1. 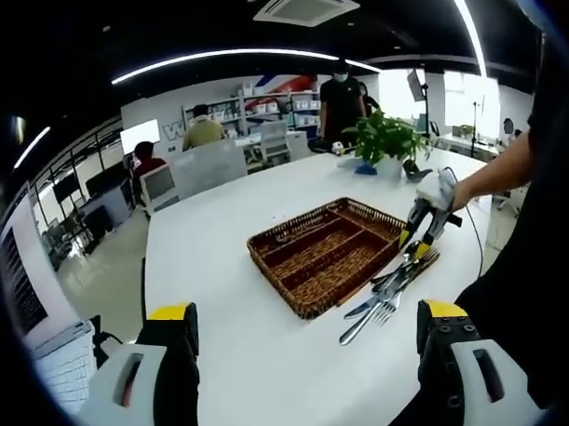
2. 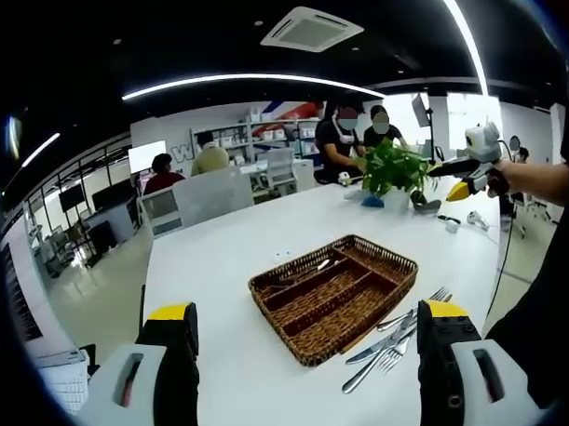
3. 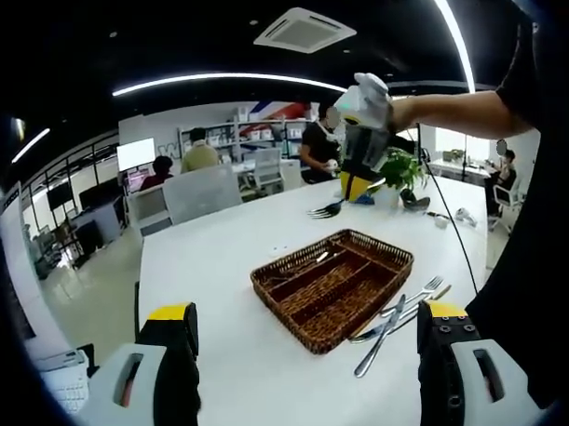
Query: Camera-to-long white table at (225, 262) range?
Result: approximately 58.7 cm
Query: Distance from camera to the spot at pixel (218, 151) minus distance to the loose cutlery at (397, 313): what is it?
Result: approximately 493.0 cm
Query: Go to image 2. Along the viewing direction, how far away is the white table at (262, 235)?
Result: approximately 77.8 cm
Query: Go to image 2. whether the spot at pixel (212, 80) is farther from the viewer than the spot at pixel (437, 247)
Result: yes
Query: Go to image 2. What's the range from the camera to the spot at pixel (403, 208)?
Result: approximately 80.0 cm
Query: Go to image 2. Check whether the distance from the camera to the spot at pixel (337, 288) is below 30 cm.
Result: no
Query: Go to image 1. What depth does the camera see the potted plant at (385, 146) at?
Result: approximately 73.2 cm
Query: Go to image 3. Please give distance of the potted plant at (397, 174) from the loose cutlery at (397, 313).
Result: approximately 61.0 cm
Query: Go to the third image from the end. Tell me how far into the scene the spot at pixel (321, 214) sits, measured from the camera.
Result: approximately 58.3 cm
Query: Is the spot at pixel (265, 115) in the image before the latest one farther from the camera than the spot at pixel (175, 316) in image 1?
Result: yes
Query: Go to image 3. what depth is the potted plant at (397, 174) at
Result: approximately 72.7 cm
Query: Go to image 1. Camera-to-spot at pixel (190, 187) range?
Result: approximately 109.2 cm
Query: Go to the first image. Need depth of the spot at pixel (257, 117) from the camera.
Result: approximately 521.1 cm
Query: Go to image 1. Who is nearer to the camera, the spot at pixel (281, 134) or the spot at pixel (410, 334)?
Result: the spot at pixel (410, 334)
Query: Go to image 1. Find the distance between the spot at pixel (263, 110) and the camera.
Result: approximately 515.3 cm
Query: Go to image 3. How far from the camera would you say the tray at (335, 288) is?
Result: approximately 38.7 cm
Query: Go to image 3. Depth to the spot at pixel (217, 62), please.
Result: approximately 267.8 cm
